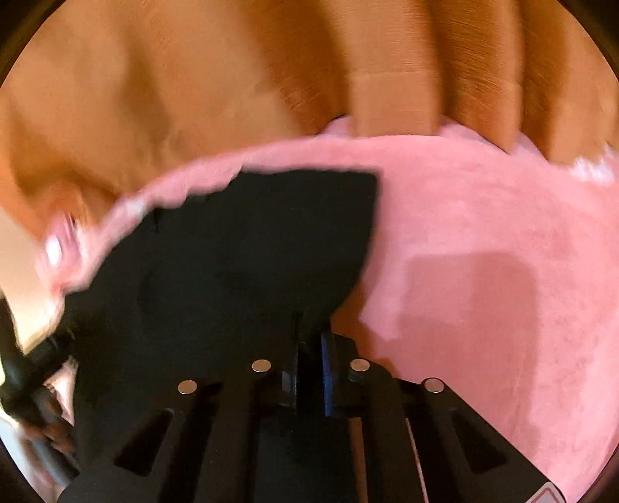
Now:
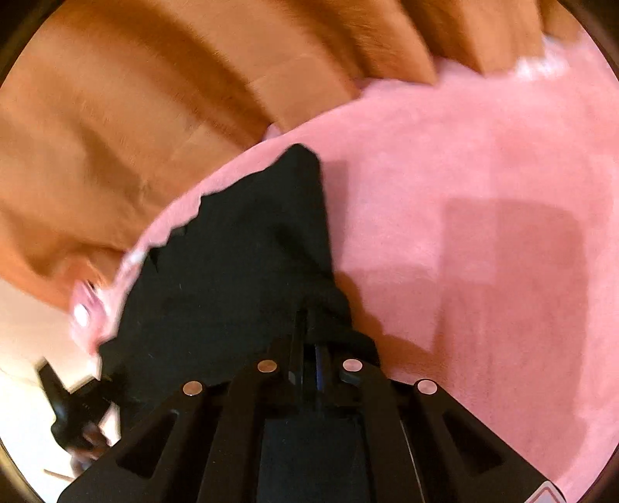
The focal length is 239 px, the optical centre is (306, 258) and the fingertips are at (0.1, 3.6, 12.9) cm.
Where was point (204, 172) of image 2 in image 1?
[250, 142]
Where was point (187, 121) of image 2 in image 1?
[259, 82]
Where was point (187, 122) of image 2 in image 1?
[259, 84]
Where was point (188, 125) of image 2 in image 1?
[259, 87]
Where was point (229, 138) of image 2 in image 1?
[294, 117]
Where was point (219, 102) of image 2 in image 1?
[301, 75]
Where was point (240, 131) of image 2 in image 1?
[306, 113]
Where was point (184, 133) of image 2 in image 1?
[250, 93]
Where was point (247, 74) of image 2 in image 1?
[352, 63]
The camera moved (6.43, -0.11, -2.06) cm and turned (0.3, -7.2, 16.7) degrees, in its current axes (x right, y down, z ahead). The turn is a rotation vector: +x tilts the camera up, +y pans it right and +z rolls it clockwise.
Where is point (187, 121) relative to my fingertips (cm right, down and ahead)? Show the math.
Same point in image 1: (259, 82)
Lens distortion: too large to triangulate
Depth ≈ 21.8 cm
Right of the camera ≈ -13.7 cm
Down from the camera ≈ -15.9 cm
Offset = (right, down, depth) − fingertips = (-13.7, -15.9, 21.8) − (0.1, 3.6, 12.9) = (-13.8, -19.5, 8.9) cm
If I closed now, would that point be between the fingertips? no
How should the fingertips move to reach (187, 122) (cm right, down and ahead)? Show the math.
Same point in image 1: (259, 84)
Lens distortion: too large to triangulate
Depth ≈ 22.0 cm
Right of the camera ≈ -13.8 cm
Down from the camera ≈ -15.8 cm
Offset = (right, down, depth) − fingertips = (-13.8, -15.8, 22.0) − (0.1, 3.6, 12.9) = (-13.9, -19.4, 9.1) cm
If I closed now, would that point be between the fingertips? no
